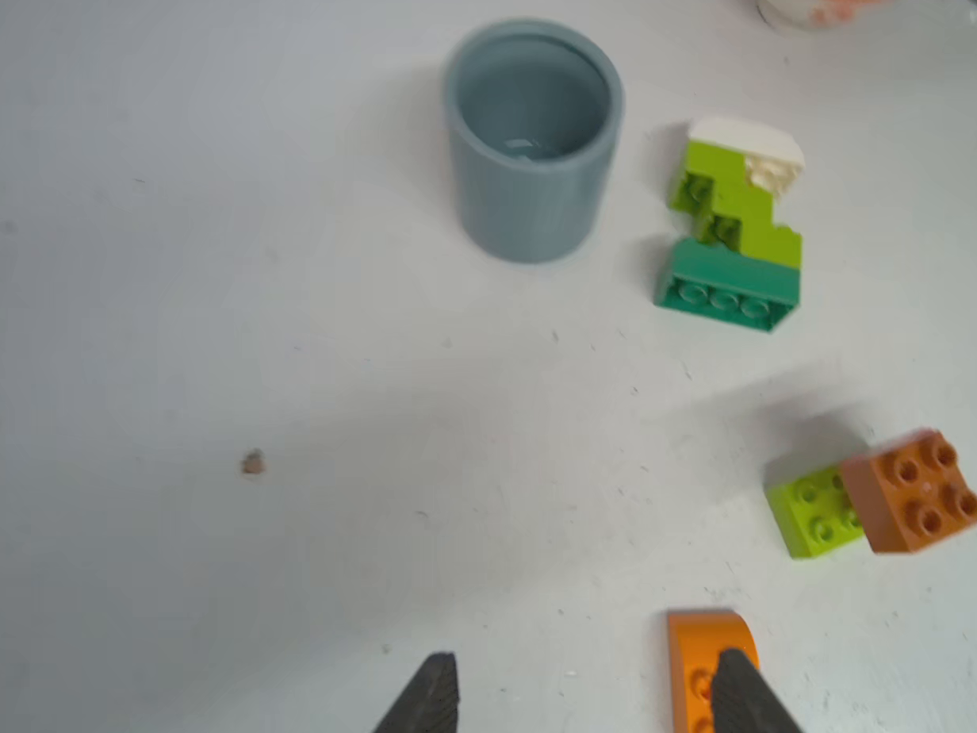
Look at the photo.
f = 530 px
The distance separating the oblong lime green brick near 817,520 from the fingertips is 0.176m.
The fingertips would draw level with the grey-blue cup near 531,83 after a forward move of 0.215m.
The lateral move that lines the hand up with the orange lego brick near 917,503 is 0.121m right.
The orange lego brick near 917,503 lies ahead of the gripper tips, along the gripper axis, by 0.079m.
I need to move sideways to line up with the grey-blue cup, and the move is 0.012m left.
